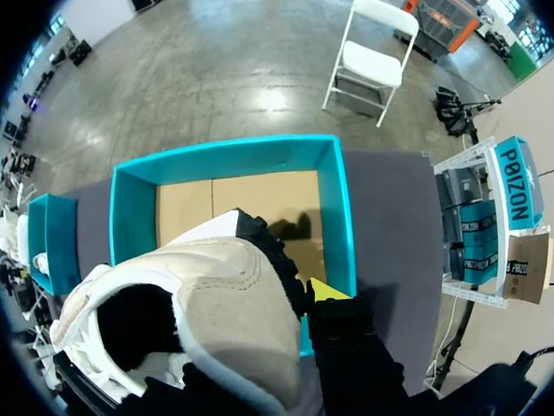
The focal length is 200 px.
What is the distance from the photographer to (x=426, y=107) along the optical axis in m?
1.278

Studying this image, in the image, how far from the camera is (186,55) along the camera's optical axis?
1425mm

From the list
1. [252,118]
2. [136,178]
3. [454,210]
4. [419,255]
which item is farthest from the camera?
[252,118]

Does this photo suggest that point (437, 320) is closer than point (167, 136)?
Yes

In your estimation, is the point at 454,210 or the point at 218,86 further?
the point at 218,86

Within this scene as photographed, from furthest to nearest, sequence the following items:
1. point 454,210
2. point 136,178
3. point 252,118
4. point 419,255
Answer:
point 252,118 > point 454,210 > point 419,255 > point 136,178

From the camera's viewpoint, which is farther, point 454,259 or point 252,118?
point 252,118

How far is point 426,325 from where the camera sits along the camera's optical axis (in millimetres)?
329

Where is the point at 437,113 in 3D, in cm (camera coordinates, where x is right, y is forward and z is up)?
(153.5, 126.6, 93.1)

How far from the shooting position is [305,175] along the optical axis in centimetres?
38.0

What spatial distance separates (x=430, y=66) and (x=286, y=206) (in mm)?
2700

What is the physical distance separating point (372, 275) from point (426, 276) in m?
0.159

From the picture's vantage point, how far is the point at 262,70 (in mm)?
1349

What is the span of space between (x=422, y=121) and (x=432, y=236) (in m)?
1.526

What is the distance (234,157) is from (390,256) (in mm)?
363

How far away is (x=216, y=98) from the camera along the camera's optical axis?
1313 mm

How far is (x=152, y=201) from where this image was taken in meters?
0.371

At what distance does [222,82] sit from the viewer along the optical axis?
4.388 feet

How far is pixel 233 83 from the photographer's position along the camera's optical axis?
1.332m

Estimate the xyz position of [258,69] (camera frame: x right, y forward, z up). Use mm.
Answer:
(-183, 1352, 1155)

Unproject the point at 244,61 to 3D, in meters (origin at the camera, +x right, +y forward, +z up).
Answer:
(-0.321, 1.373, 1.291)

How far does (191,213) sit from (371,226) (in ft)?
1.207

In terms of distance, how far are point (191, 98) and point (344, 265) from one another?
1.651 m
